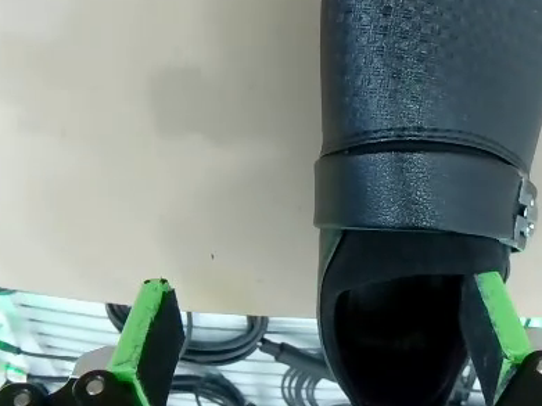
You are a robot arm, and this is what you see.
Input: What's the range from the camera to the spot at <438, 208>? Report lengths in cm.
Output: 13.0
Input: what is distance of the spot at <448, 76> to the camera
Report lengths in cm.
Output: 13.3
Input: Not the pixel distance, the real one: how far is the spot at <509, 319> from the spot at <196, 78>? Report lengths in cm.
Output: 16.2
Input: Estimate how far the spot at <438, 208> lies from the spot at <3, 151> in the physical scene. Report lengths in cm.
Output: 23.5
